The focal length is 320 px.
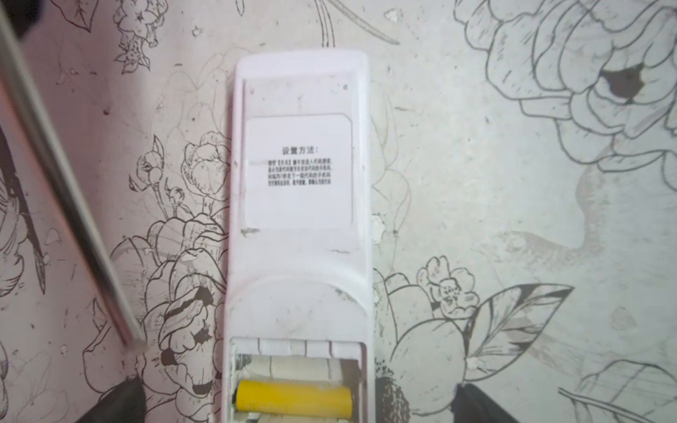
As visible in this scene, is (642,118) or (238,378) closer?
(238,378)

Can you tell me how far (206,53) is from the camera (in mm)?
145

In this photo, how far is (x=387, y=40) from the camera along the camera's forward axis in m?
0.148

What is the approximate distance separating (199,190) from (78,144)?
0.207ft

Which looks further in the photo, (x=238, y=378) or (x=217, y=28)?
(x=217, y=28)

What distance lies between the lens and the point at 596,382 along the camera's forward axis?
0.438 ft

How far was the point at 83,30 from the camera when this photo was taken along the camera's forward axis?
145 mm

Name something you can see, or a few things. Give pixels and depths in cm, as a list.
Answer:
- remote control [298,186]: 12.6 cm

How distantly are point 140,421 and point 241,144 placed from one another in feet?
0.305

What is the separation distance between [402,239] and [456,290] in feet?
0.092

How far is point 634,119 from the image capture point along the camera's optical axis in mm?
145

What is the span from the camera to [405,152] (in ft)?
0.469

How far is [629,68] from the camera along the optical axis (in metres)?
0.148

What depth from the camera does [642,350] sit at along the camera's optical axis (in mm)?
135

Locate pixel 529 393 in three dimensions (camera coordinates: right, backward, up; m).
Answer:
(0.071, -0.132, -0.065)

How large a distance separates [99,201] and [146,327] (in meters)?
0.058

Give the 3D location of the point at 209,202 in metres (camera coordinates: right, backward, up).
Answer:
(-0.058, -0.138, 0.004)
